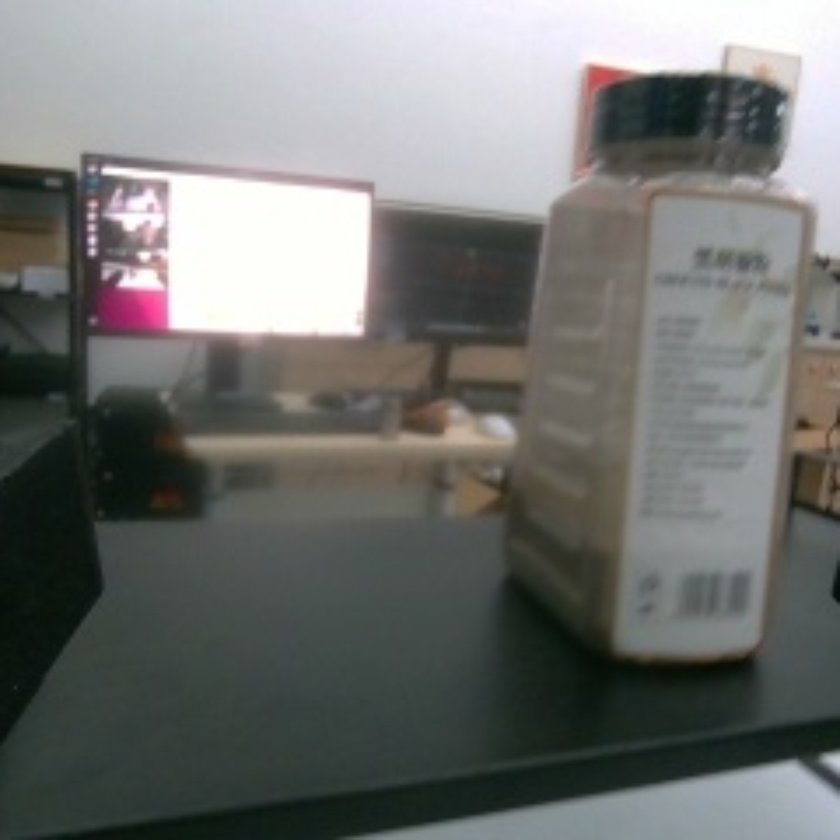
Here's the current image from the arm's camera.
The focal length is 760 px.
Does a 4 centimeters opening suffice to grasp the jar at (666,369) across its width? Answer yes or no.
no
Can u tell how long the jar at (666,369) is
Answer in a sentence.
From one end to the other, the jar at (666,369) is roughly 18.2 centimeters.
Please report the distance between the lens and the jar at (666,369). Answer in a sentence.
The range from the camera to the jar at (666,369) is 23.0 centimeters.
